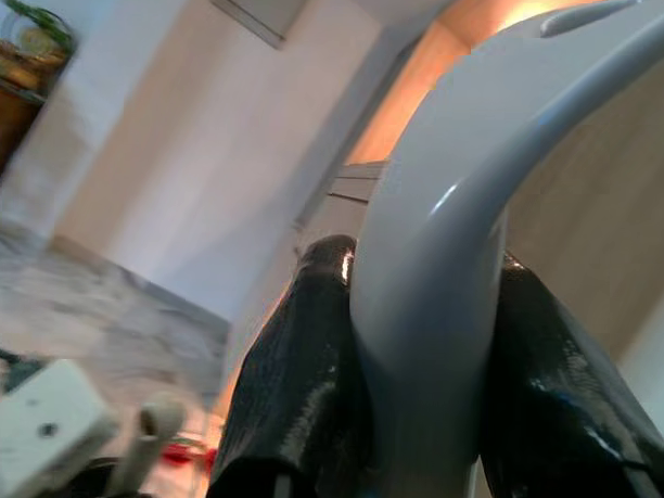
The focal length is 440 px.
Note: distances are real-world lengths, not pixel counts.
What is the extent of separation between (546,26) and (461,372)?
0.057 meters

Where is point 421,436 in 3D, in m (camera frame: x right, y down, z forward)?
(0.013, 0.027, 0.063)

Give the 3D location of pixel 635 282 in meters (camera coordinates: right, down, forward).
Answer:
(0.620, 0.069, 0.886)

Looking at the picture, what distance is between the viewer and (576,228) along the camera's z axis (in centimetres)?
85.4

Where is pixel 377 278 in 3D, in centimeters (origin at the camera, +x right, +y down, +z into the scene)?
(0.6, 0.4, 6.1)

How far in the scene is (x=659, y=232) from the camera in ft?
2.863

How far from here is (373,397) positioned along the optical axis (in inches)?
2.45

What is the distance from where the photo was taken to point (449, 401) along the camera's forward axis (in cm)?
6.2

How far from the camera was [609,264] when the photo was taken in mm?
874

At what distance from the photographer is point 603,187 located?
84.8 cm

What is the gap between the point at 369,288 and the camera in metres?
0.062

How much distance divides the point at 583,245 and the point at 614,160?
0.177 m

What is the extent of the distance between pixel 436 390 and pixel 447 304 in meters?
0.013

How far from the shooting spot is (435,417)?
0.062 metres

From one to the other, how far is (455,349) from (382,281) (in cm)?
1.3

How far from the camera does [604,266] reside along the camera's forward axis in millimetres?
874

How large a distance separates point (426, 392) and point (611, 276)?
38.93 inches

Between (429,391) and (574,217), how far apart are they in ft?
3.013
